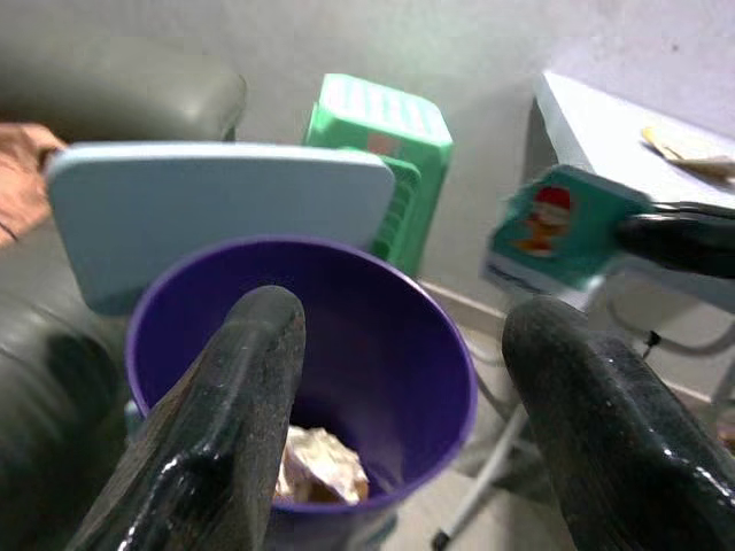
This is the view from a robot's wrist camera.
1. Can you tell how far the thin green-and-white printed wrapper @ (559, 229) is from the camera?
11.2 inches.
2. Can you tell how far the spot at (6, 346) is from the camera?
18.4 inches.
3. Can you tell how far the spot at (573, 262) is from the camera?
11.3 inches.
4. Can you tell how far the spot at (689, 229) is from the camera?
9.3 inches.
